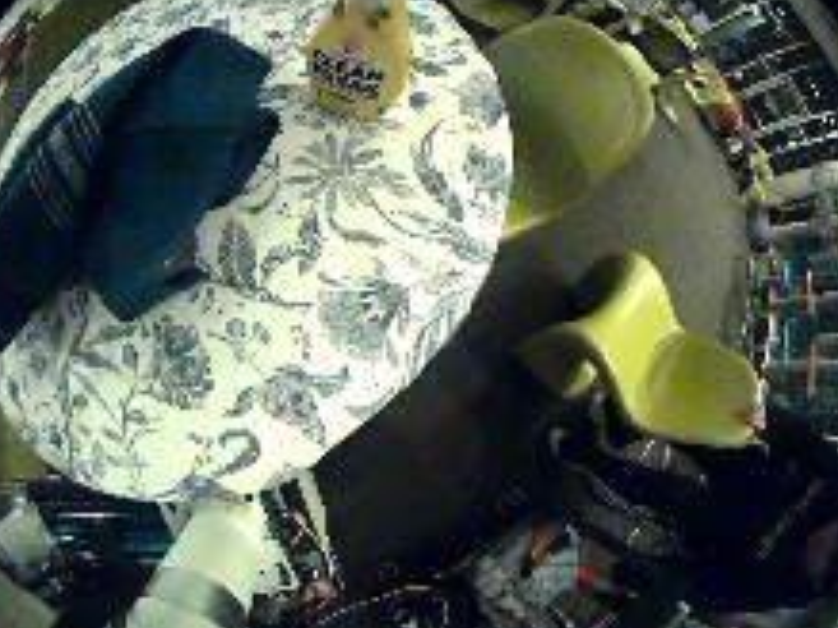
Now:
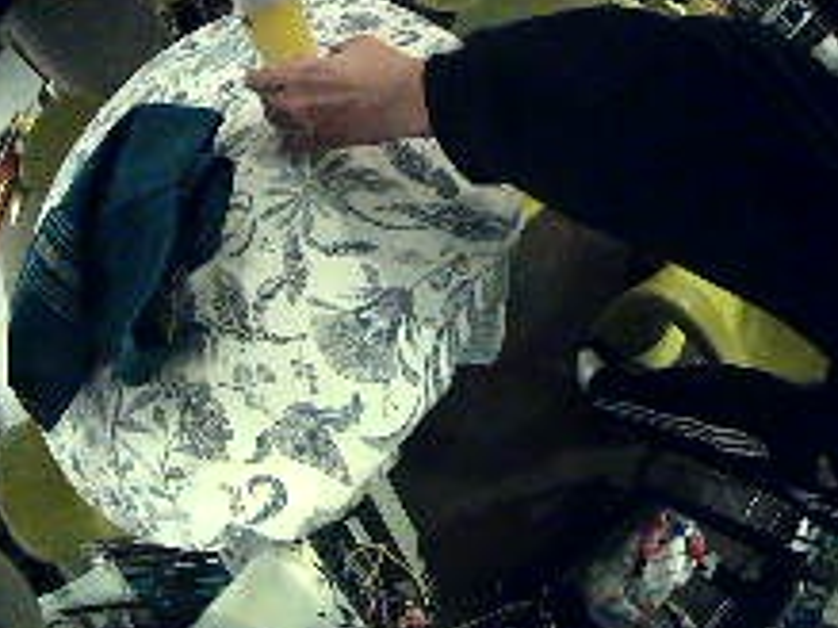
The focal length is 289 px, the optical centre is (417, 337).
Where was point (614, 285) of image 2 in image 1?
[549, 315]
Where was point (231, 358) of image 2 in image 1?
[227, 310]
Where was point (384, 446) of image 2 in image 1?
[362, 416]
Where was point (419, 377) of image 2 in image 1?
[399, 362]
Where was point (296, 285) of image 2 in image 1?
[308, 257]
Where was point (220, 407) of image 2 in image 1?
[204, 356]
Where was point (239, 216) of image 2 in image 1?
[263, 173]
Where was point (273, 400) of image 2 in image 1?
[264, 358]
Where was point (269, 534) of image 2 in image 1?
[234, 487]
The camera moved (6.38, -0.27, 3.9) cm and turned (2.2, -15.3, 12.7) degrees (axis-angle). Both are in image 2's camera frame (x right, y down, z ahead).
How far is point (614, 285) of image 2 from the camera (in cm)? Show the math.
Same point in image 1: (549, 315)
Lens distortion: too large to triangulate
Depth: about 111.3 cm
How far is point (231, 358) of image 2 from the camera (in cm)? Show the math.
Same point in image 1: (227, 310)
Lens distortion: too large to triangulate
Depth: about 23.7 cm
